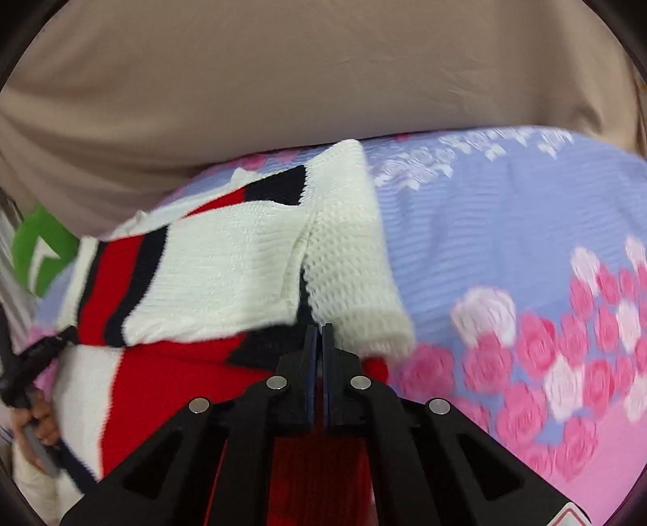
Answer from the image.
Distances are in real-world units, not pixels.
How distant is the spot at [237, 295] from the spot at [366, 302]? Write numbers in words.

Eight centimetres

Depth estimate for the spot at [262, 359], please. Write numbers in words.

Twelve centimetres

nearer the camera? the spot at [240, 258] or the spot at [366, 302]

The spot at [366, 302]

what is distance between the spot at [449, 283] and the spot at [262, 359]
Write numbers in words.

Eleven centimetres

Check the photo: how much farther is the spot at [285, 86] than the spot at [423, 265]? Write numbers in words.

Six centimetres

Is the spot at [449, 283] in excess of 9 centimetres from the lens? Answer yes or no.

Yes

